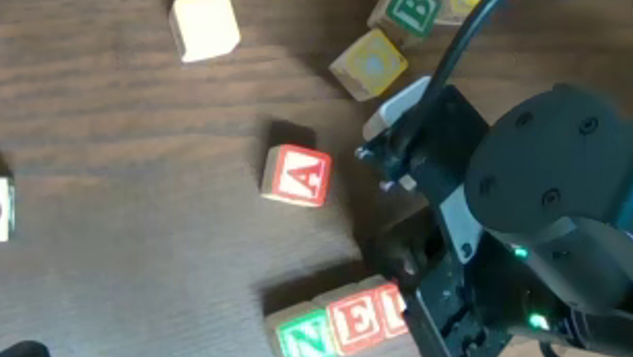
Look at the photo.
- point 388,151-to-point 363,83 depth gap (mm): 98
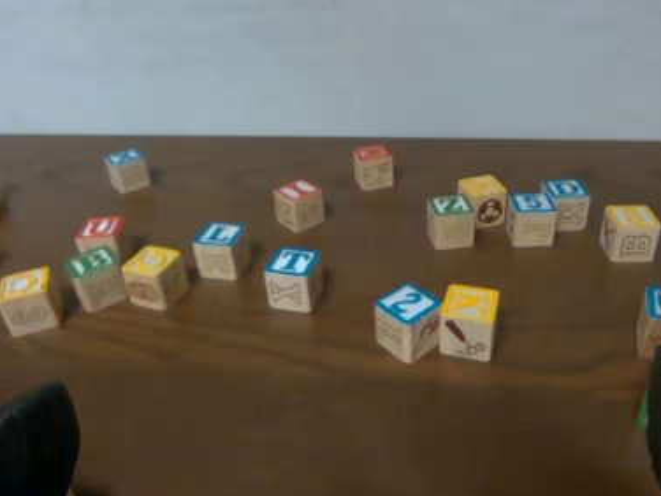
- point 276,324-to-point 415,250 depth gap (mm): 59
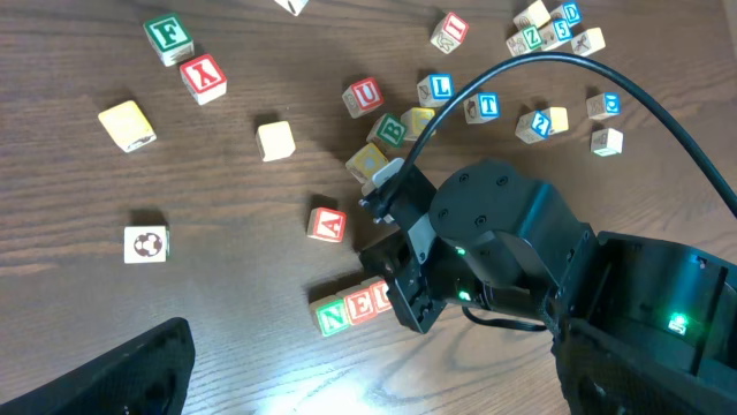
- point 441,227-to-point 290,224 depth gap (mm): 170
